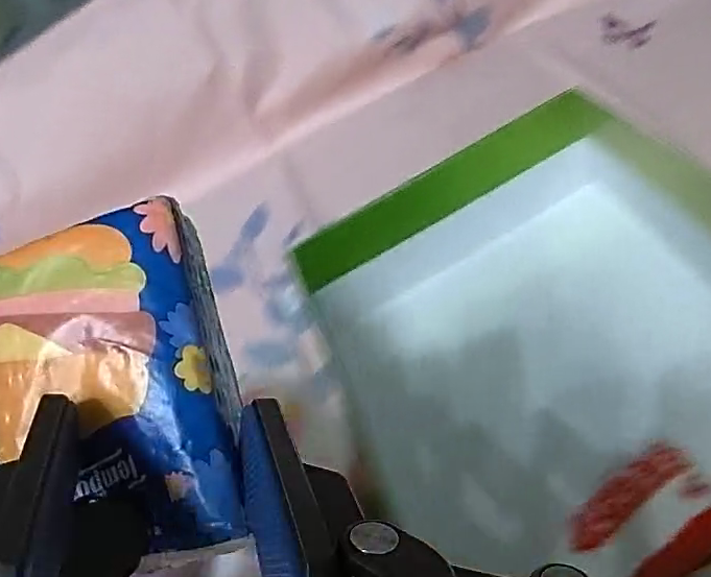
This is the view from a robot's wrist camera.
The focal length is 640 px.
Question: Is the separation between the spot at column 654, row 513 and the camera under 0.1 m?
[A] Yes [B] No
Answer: [B] No

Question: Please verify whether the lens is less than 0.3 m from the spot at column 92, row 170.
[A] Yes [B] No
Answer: [B] No

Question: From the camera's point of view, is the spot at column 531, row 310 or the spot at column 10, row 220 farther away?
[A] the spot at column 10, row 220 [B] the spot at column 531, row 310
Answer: [A] the spot at column 10, row 220

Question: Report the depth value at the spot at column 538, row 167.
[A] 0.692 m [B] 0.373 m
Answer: [B] 0.373 m

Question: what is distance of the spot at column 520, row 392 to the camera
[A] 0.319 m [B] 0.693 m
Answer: [A] 0.319 m

